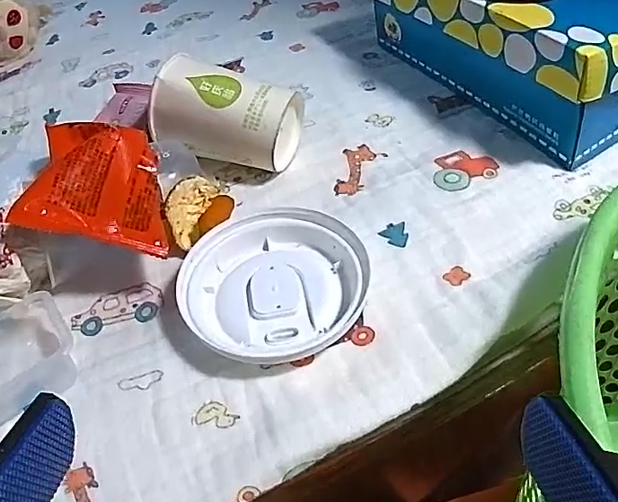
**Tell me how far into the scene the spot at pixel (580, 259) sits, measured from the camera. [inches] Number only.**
8.2

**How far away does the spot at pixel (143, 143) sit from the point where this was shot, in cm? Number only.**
30.3

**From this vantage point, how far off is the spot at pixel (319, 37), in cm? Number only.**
48.1

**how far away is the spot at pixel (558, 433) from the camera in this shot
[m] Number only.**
0.093

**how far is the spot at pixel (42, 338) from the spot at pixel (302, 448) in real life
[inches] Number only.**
6.3

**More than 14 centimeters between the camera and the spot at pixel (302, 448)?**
Yes

